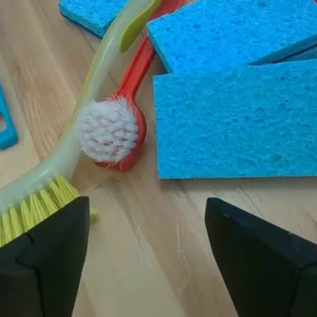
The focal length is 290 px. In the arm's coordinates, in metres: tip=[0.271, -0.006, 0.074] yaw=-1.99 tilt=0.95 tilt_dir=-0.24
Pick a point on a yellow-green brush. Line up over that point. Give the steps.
Yellow-green brush: at (70, 150)
Where the gripper would land: (170, 259)
Offset right in the picture ≈ -0.052 m
Offset up in the picture ≈ 0.059 m
Picture right, in the arm's axes = (cos(yaw), sin(yaw)) = (cos(-1.99), sin(-1.99)) = (-0.407, -0.913)
Picture up, in the arm's axes = (-sin(yaw), cos(yaw)) = (0.913, -0.407)
Move = offset right × picture right + offset up × picture up = -0.052 × (-0.407, -0.913) + 0.059 × (0.913, -0.407) = (0.075, 0.023) m
Goal = tip + move = (0.271, -0.006) + (0.075, 0.023) = (0.346, 0.017) m
Distance to move = √(0.075² + 0.023²) = 0.078 m
Lined up before moving (within 0.02 m)? 0.078 ≥ 0.02, so no
